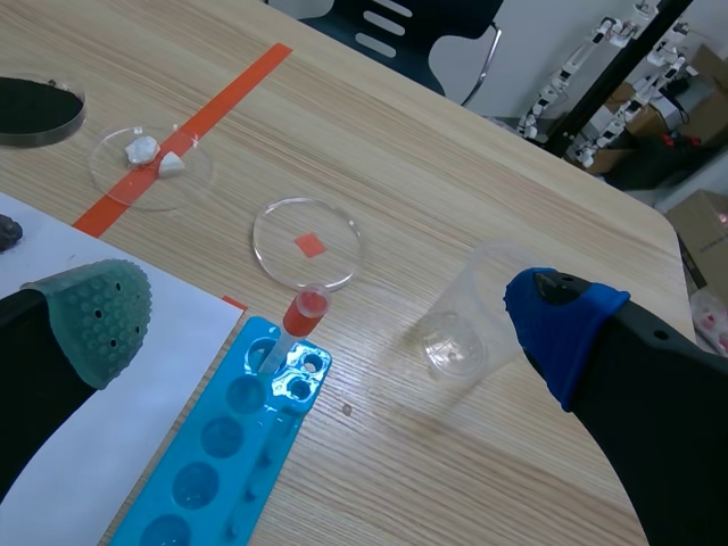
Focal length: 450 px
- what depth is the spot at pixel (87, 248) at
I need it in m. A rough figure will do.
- 0.29 meters.
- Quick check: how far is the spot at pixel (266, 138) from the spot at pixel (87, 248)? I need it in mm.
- 177 millimeters.
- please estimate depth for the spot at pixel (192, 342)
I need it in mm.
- 282 millimeters.
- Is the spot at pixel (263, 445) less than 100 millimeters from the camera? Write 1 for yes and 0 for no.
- 0
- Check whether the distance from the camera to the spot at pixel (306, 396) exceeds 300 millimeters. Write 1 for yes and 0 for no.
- 0
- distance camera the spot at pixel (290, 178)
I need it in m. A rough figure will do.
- 0.38 meters.
